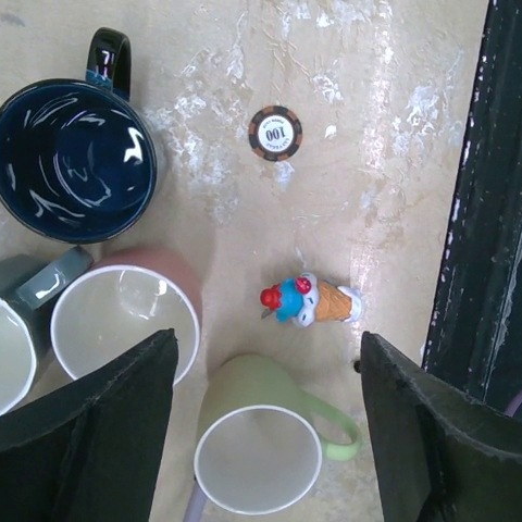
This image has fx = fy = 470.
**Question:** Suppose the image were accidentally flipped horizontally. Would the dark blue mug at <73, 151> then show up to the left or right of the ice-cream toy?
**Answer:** Right

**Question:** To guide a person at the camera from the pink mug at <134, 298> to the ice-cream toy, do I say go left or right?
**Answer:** Right

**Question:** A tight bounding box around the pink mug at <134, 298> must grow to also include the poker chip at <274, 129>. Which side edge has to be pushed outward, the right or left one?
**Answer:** Right

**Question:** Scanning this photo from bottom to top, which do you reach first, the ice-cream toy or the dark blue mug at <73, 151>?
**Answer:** The ice-cream toy

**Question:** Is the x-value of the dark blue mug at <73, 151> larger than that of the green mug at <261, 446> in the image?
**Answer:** No

